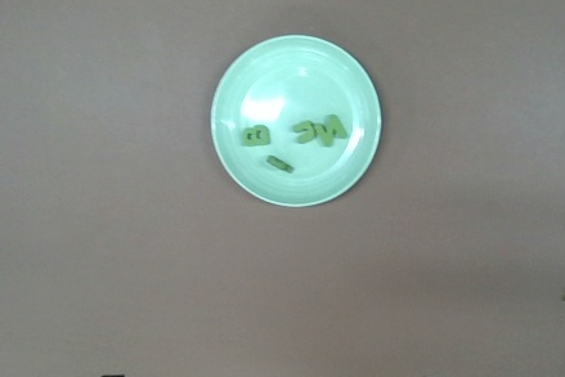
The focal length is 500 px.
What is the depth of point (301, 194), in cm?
60.9
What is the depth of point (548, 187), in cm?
61.3
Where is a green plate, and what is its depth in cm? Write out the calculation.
Pixel: (276, 77)
Endpoints: (235, 60), (357, 182)
Span in pixels = √((357 − 235)² + (182 − 60)²) = 173 px
True span ≈ 20.3 cm
Distance = focal length × true span ÷ span in pixels = 500 × 20.3 ÷ 173 = 58.7 cm
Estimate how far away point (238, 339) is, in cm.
66.0
